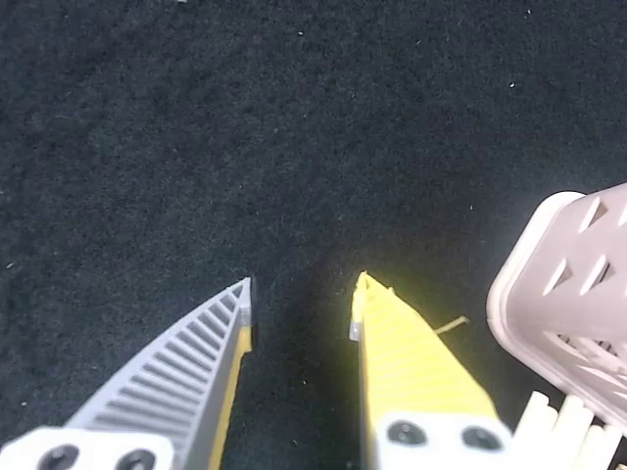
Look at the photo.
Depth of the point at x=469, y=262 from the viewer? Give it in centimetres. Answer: 17 cm
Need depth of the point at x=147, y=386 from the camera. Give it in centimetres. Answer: 8 cm
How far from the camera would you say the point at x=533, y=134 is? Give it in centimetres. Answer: 19 cm
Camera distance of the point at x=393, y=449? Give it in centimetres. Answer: 7 cm
